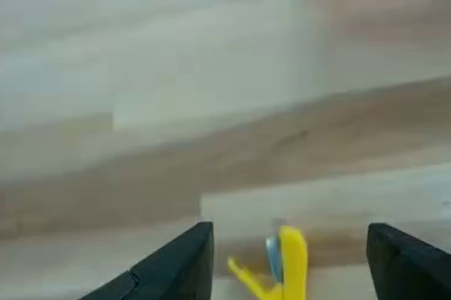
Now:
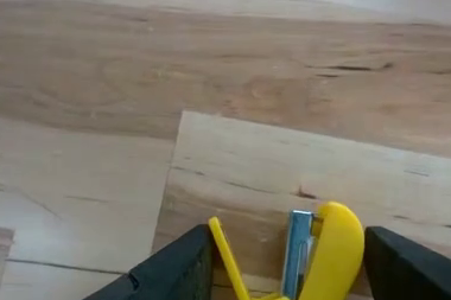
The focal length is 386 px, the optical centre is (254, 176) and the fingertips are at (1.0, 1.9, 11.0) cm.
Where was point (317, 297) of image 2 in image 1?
[294, 278]
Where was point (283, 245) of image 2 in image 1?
[267, 256]
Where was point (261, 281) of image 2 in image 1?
[267, 278]
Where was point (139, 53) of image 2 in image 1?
[169, 171]
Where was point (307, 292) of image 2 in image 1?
[286, 278]
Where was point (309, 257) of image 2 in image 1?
[281, 260]
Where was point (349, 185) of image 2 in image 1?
[301, 209]
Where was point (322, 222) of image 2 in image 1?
[280, 239]
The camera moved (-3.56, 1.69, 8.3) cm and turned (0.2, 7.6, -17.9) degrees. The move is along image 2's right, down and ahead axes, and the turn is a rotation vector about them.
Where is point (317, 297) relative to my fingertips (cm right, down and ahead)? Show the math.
In image 1: (294, 278)
Lens distortion: small
Without the rotation = (294, 278) rotated by (-0.2, -7.6, 17.9) degrees = (210, 279)
Shift in x = 210 - 317 = -107 px
Pixels from centre = 210 - 254 = -44 px
Depth = (focal length · move right - pixels from centre · move ahead) / shift = (386 · (-3.56) - (-44) · 8.3) / (-107) = (-1374.16 - (-365.2)) / (-107) = -1008.96 / (-107) = 9.4 cm
Right of the camera = (x - centre x) · depth / focal length = (317 - 254) · 9.4 / 386 = 1.5 cm
Down from the camera = (y - centre y) · depth / focal length = (297 - 176) · 9.4 / 386 = 2.9 cm
Offset = (right, down, depth) - fingertips = (1.5, 2.9, 9.4) - (1.0, 1.9, 11.0) = (0.5, 1.0, -1.6) cm
Between the fingers? yes
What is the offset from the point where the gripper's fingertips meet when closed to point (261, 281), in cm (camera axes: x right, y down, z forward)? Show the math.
In image 1: (267, 278)
Lens distortion: small
Without the rotation = (267, 278) rotated by (-0.2, -7.6, 17.9) degrees = (184, 271)
Shift in x = 184 - 261 = -77 px
Pixels from centre = 184 - 254 = -70 px
Depth = (focal length · move right - pixels from centre · move ahead) / shift = (386 · (-3.56) - (-70) · 8.3) / (-77) = (-1374.16 - (-581)) / (-77) = -793.16 / (-77) = 10.3 cm
Right of the camera = (x - centre x) · depth / focal length = (261 - 254) · 10.3 / 386 = 0.2 cm
Down from the camera = (y - centre y) · depth / focal length = (281 - 176) · 10.3 / 386 = 2.8 cm
Offset = (right, down, depth) - fingertips = (0.2, 2.8, 10.3) - (1.0, 1.9, 11.0) = (-0.8, 0.9, -0.7) cm
Between the fingers? yes
